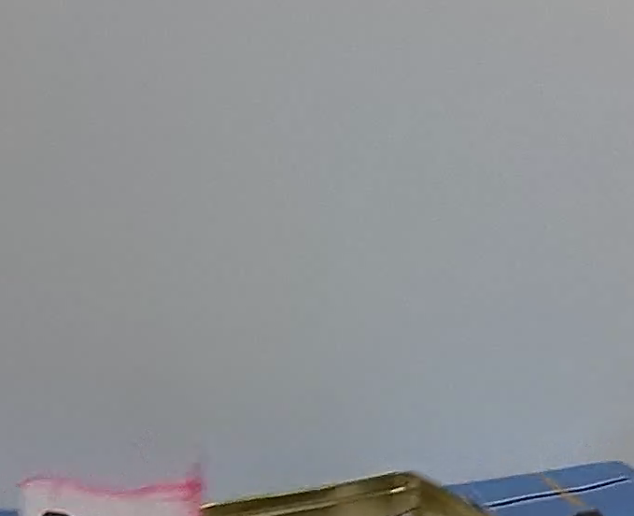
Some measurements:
Q: Pixel column 597, row 397 is how far from the camera?
A: 0.476 m
Q: Is pixel column 632, row 50 nearer to the point the photo was taken from than pixel column 86, row 202?
A: No
Q: Which is nearer in depth, pixel column 594, row 331 or pixel column 35, row 189?
A: Pixel column 35, row 189
Q: Does pixel column 185, row 301 lie beyond 0.2 m of the camera?
A: Yes
Q: What is the distance between the camera and pixel column 523, row 437?
A: 0.464 m
Q: What distance separates pixel column 86, row 202 from pixel column 185, row 301?
A: 0.100 m
